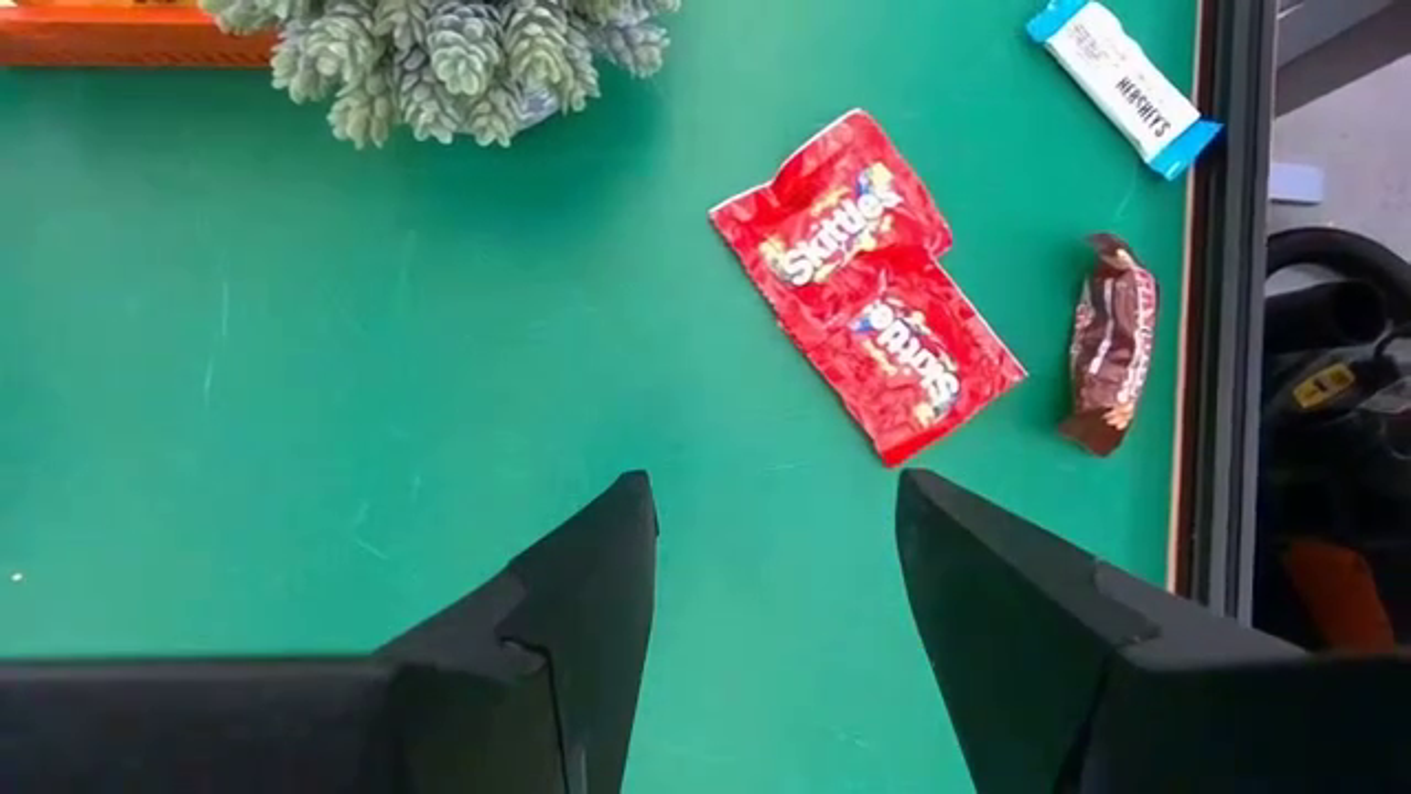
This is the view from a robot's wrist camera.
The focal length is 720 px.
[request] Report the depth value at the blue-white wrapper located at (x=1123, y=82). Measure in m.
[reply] 0.315 m
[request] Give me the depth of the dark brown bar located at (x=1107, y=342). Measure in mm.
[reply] 296 mm
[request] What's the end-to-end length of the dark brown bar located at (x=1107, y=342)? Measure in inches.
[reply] 3.6 in
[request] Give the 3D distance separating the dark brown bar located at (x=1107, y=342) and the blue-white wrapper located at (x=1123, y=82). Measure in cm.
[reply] 12.0 cm
